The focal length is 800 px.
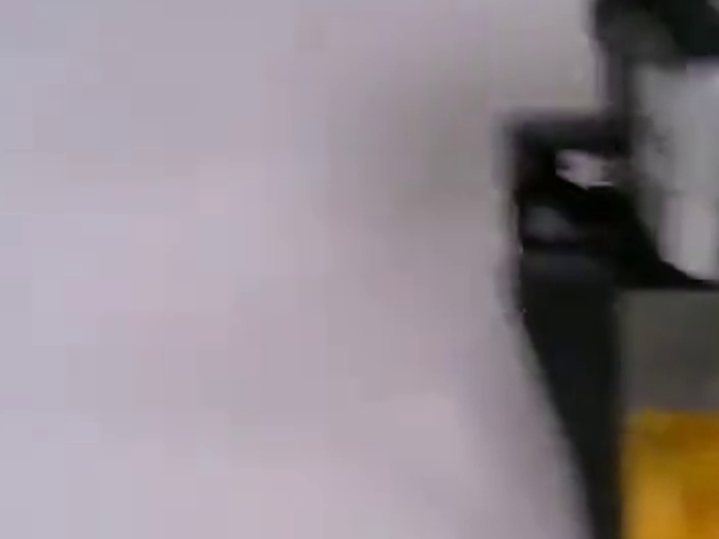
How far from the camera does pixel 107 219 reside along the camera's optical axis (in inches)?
12.45

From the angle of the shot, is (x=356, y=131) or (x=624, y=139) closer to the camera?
(x=624, y=139)

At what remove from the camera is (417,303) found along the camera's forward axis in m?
0.25

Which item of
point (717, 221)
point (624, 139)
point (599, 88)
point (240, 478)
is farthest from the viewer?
point (599, 88)

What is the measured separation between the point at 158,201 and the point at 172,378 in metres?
0.08

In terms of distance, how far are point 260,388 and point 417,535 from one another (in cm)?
7.1

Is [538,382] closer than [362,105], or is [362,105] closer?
[538,382]

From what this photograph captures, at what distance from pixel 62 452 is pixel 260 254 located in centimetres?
8.9

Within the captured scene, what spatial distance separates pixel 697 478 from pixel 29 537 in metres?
0.19

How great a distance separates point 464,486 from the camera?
0.21m

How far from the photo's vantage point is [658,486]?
167 millimetres

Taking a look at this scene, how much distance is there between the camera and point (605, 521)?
16.5 cm

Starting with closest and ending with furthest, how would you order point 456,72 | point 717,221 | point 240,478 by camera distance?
point 717,221 < point 240,478 < point 456,72

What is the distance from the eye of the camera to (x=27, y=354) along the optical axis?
0.945ft

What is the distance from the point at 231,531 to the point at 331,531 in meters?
0.03

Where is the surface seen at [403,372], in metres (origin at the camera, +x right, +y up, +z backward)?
(0.013, -0.031, -0.240)

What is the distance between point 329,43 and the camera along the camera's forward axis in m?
0.34

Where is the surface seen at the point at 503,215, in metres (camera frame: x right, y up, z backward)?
(0.048, 0.018, -0.264)

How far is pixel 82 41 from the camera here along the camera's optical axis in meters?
0.39

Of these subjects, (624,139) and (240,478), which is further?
(240,478)

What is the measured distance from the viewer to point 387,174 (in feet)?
0.95

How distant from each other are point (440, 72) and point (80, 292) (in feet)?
0.51

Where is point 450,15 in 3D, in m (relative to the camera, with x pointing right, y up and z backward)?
(0.037, 0.102, -0.331)
